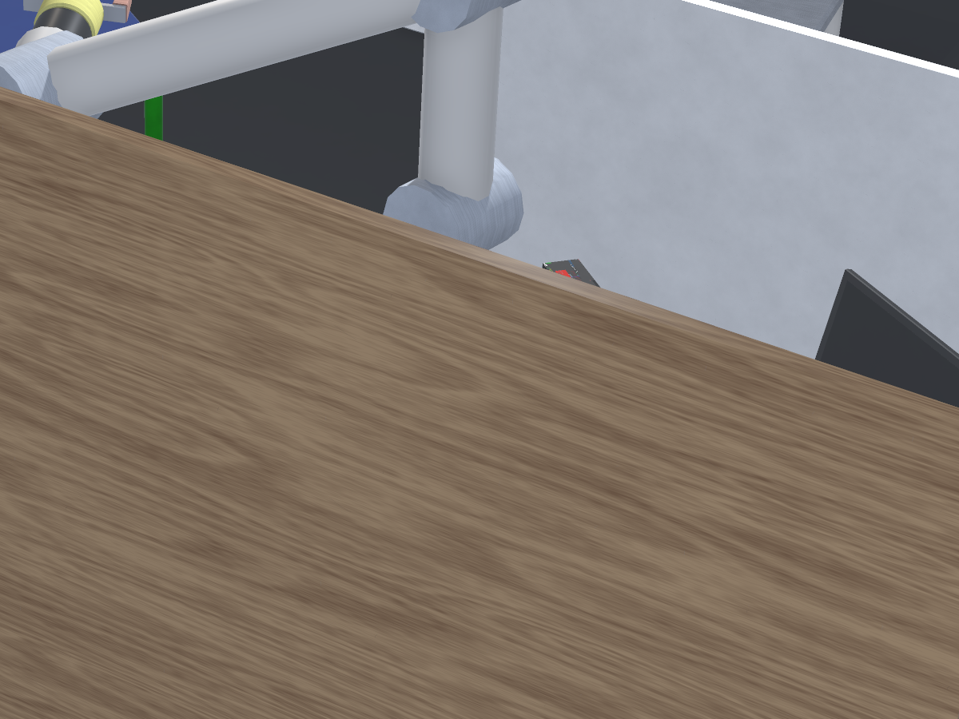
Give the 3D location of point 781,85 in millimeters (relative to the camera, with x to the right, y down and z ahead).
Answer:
(358, -324, 3226)

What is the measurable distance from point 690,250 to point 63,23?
2.878ft

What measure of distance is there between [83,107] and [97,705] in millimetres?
655

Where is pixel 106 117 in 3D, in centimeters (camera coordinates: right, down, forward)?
(-67.9, -44.0, 496.8)

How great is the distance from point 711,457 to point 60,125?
62.3 cm

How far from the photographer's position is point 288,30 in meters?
2.770

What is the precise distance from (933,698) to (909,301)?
1277 millimetres

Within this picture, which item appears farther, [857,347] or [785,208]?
[785,208]

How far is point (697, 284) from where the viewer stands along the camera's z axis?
3.410 meters

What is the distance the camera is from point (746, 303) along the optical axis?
3.383 metres

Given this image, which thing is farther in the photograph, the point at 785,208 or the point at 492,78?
the point at 785,208

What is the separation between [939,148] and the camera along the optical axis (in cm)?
315.1

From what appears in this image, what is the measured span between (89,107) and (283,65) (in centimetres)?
238.5

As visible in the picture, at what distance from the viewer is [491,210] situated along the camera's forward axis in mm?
2870

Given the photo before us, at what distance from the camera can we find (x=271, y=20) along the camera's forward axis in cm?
276.9

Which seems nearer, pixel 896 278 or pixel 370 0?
pixel 370 0

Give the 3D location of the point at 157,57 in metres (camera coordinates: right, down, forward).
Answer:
(-0.330, -0.310, 2.799)

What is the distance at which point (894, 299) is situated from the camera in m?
3.268

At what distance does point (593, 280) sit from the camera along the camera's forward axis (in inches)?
121.23

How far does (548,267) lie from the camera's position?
3101 millimetres

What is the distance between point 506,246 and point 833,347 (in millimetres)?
810
